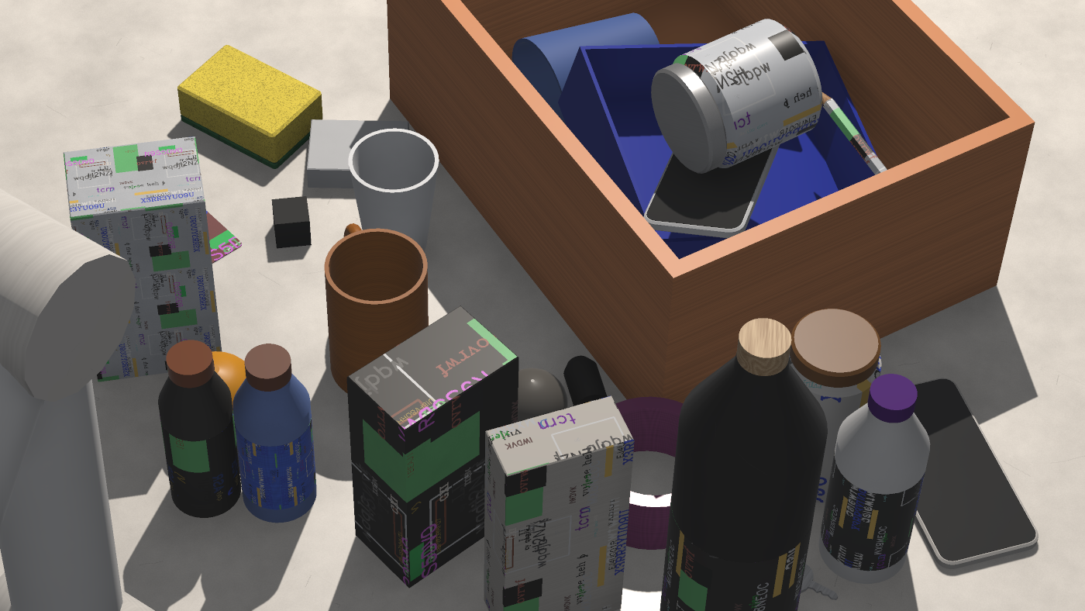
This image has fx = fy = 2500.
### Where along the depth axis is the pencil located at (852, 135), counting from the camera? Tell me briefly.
About 1.86 m.

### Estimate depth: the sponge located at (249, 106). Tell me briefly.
About 1.93 m.

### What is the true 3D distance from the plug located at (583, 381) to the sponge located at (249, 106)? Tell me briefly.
approx 0.37 m

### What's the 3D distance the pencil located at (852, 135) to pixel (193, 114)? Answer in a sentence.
That's roughly 0.51 m.

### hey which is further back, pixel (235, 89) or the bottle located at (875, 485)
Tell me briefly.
Farther: pixel (235, 89)

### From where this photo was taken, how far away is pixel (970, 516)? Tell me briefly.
Roughly 1.72 m from the viewpoint.

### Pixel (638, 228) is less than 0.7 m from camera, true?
no

